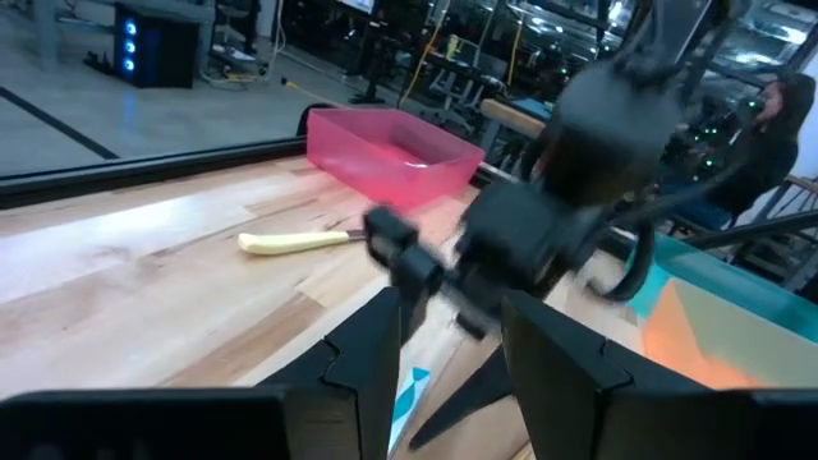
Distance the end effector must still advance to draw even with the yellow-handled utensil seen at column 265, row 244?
0.233 m
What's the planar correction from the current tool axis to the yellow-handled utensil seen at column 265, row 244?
left: 0.138 m, down: 0.074 m
